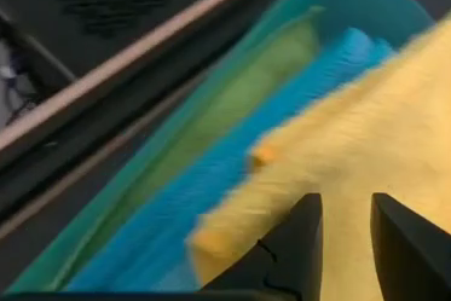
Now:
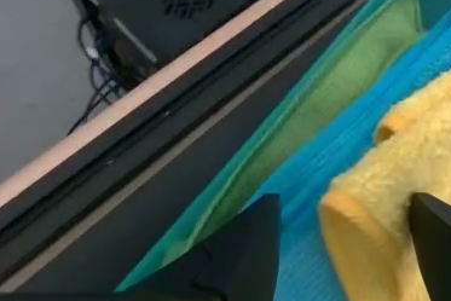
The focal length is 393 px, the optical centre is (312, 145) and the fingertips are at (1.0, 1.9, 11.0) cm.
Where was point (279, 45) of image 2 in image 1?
[177, 70]
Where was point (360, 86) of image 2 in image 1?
[246, 112]
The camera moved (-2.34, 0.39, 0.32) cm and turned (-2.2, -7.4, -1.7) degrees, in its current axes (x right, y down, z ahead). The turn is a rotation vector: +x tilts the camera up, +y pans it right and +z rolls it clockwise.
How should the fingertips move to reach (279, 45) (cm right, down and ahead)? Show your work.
In image 1: (177, 70)
Lens distortion: small
Corrected for the turn = (177, 70) rotated by (2.2, 7.4, 1.7) degrees = (233, 54)
Disparity in x = 233 − 279 = -46 px
Pixels from centre = 233 − 312 = -79 px
Depth = (focal length × move right − pixels from centre × move ahead) / disparity = (393 × (-2.34) − (-79) × 0.32) / (-46) = (-919.62 − (-25.28)) / (-46) = -894.34 / (-46) = 19.4 cm
Right of the camera = (x − centre x) × depth / focal length = (279 − 312) × 19.4 / 393 = -1.6 cm
Down from the camera = (y − centre y) × depth / focal length = (45 − 145) × 19.4 / 393 = -4.9 cm
Offset = (right, down, depth) − fingertips = (-1.6, -4.9, 19.4) − (1.0, 1.9, 11.0) = (-2.6, -6.8, 8.4) cm
Between the fingers? no
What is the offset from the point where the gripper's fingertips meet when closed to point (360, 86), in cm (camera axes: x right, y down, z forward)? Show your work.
In image 1: (246, 112)
Lens distortion: small
Corrected for the turn = (246, 112) rotated by (2.2, 7.4, 1.7) degrees = (298, 96)
Disparity in x = 298 − 360 = -62 px
Pixels from centre = 298 − 312 = -14 px
Depth = (focal length × move right − pixels from centre × move ahead) / disparity = (393 × (-2.34) − (-14) × 0.32) / (-62) = (-919.62 − (-4.48)) / (-62) = -915.14 / (-62) = 14.8 cm
Right of the camera = (x − centre x) × depth / focal length = (360 − 312) × 14.8 / 393 = 1.8 cm
Down from the camera = (y − centre y) × depth / focal length = (86 − 145) × 14.8 / 393 = -2.2 cm
Offset = (right, down, depth) − fingertips = (1.8, -2.2, 14.8) − (1.0, 1.9, 11.0) = (0.8, -4.1, 3.8) cm
Between the fingers? no
